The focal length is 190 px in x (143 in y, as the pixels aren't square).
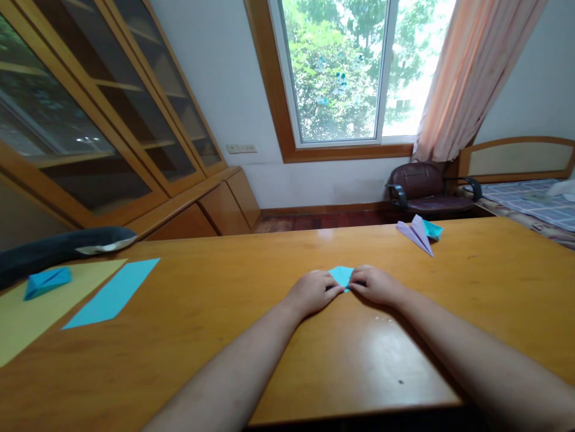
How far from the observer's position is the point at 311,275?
395mm

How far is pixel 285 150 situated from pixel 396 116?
300.08 inches

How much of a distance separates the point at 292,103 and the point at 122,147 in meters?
1.104

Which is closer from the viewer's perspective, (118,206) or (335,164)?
(118,206)

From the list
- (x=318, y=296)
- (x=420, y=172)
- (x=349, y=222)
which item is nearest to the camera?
(x=318, y=296)

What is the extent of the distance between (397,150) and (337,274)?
1677 millimetres

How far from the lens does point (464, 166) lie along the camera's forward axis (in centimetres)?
135.1

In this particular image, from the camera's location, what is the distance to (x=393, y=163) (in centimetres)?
155.7

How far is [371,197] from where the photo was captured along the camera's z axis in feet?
5.964

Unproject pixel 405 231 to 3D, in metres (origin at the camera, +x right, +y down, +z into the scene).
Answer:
(0.372, 0.064, 0.532)

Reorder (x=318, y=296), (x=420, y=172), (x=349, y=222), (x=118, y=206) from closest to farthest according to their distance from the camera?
(x=318, y=296) → (x=118, y=206) → (x=420, y=172) → (x=349, y=222)

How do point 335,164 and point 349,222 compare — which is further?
point 349,222

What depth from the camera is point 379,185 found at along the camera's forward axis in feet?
5.412

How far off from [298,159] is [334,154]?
32.2 centimetres

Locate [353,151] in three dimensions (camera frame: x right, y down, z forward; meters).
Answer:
(0.576, -0.745, 1.548)

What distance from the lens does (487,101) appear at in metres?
1.090

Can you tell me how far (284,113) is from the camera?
4.695ft

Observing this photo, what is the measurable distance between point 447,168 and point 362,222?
39.94 inches

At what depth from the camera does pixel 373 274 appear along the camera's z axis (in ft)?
1.157

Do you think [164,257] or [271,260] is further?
[164,257]

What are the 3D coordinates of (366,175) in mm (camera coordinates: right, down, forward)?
(728, -500, 1625)

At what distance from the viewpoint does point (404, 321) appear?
298 mm

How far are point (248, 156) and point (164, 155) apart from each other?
0.634 m
